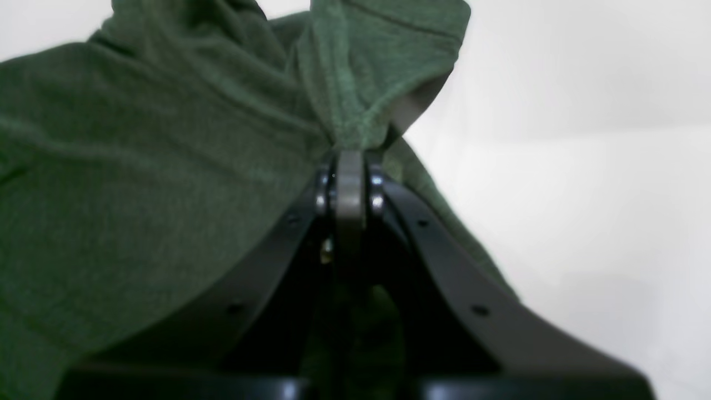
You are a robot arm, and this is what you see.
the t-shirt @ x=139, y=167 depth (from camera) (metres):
0.17
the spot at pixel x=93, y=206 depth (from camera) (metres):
0.18
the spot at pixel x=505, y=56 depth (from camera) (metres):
0.18
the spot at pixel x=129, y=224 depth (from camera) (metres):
0.18
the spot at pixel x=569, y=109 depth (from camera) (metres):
0.18
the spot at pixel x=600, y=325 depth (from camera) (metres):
0.17
